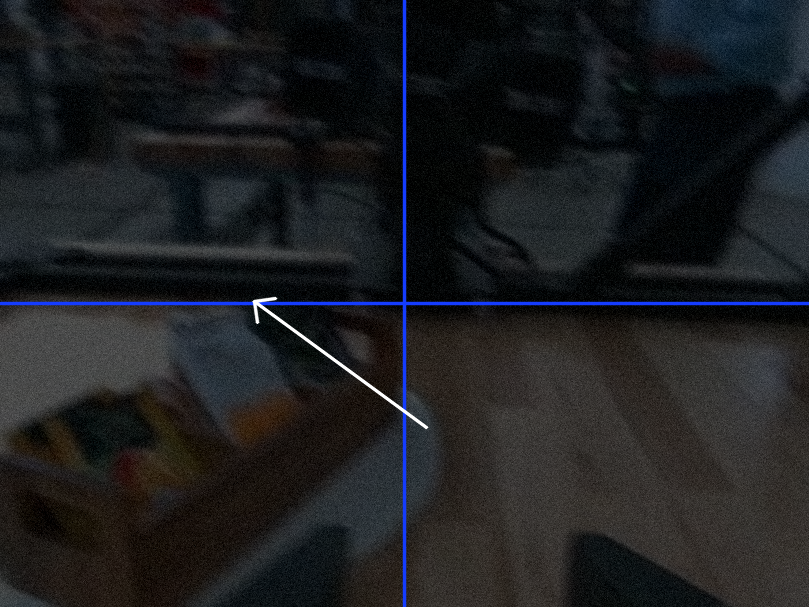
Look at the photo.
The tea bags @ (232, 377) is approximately 0.069 meters in width.
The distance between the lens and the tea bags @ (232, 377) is 0.414 meters.
